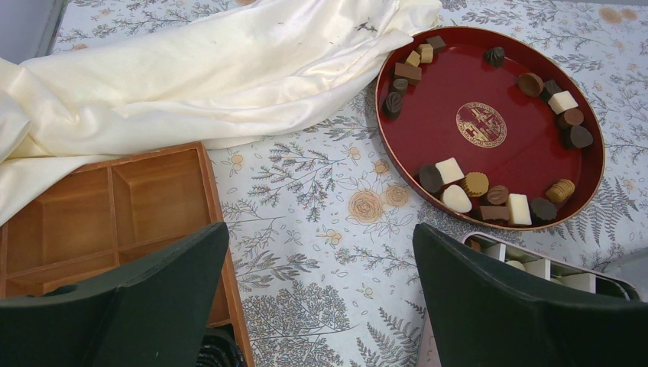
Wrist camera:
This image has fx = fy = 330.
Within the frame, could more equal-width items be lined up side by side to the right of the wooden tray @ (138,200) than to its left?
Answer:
Yes.
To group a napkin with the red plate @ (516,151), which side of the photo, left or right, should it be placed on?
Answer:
Right.
